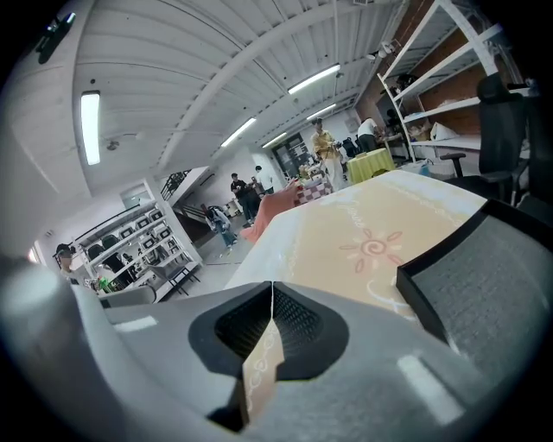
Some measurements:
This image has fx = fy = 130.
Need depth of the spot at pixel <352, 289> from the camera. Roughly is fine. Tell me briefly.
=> The spot at pixel <352, 289> lies at roughly 6 inches from the camera.
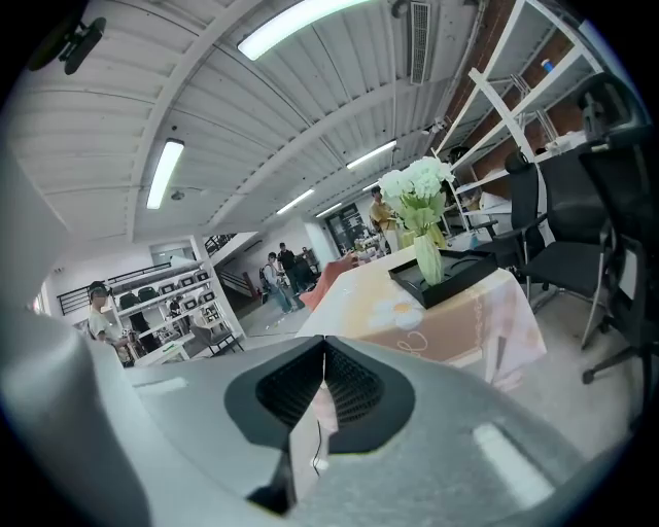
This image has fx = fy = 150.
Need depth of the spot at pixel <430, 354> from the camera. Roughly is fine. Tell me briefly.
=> The spot at pixel <430, 354> lies at roughly 11 inches from the camera.
